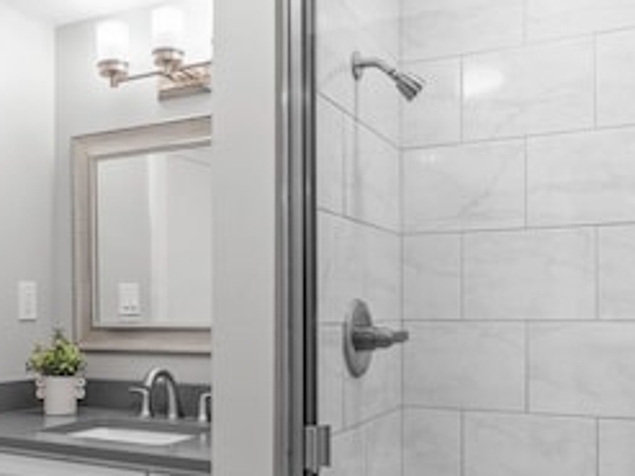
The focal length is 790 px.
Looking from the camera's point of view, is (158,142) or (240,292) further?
(158,142)

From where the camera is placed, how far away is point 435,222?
4.56 feet

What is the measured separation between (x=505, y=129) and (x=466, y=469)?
577 millimetres

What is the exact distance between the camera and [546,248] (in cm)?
135

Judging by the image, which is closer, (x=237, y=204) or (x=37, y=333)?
(x=237, y=204)

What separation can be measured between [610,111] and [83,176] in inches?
71.3

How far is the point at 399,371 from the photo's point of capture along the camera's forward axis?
139 centimetres

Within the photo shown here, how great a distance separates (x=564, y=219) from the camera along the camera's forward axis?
134 cm

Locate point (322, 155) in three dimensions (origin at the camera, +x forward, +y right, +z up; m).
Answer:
(1.41, 0.00, 0.14)

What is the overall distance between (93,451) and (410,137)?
1057 mm

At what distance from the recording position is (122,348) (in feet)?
8.25

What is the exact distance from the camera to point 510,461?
4.48ft

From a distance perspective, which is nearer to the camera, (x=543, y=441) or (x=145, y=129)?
(x=543, y=441)

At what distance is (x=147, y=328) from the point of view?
98.4 inches

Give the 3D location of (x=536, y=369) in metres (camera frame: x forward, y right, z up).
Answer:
(1.35, 0.36, -0.22)

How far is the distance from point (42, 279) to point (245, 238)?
4.82 feet

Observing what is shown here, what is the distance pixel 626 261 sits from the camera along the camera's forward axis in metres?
1.32

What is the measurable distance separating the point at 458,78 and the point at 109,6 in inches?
62.9

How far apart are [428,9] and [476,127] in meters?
0.23

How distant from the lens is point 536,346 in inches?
53.2

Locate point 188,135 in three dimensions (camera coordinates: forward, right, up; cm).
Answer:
(250, -42, 32)
